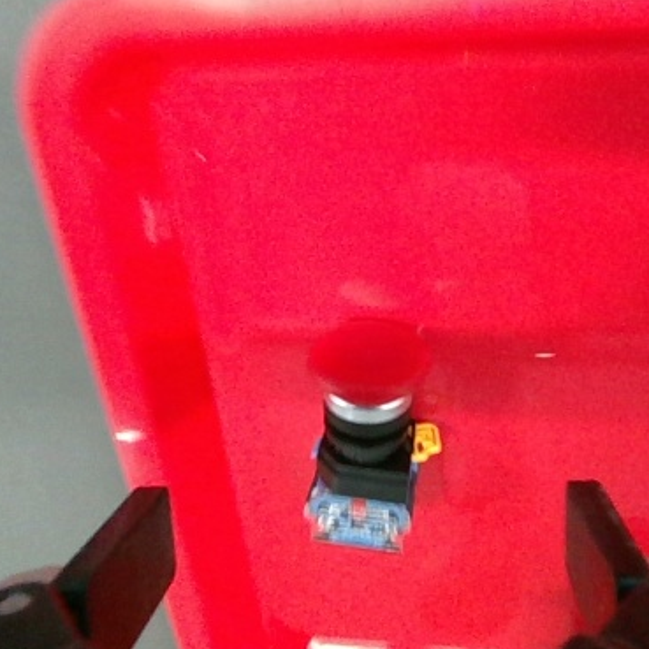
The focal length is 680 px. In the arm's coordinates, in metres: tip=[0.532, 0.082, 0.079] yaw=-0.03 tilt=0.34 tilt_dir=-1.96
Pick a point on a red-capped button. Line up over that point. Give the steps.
Red-capped button: at (368, 361)
Where the gripper would land: (405, 388)
Error right in the image ~ -0.015 m
Error up in the image ~ 0.001 m
Image right, in the arm's axes = (cos(yaw), sin(yaw)) = (cos(-0.03), sin(-0.03)) = (1.000, -0.030)
Image up, in the arm's axes = (-sin(yaw), cos(yaw)) = (0.030, 1.000)
Move = error right * image right + error up * image up = -0.015 * (1.000, -0.030) + 0.001 * (0.030, 1.000) = (-0.015, 0.001) m
New position = tip + move = (0.532, 0.082) + (-0.015, 0.001) = (0.517, 0.083) m
Distance to move = sqrt((-0.015)**2 + 0.001**2) = 0.015 m
Lined up to begin with (within 0.02 m)? 0.015 < 0.02, so yes
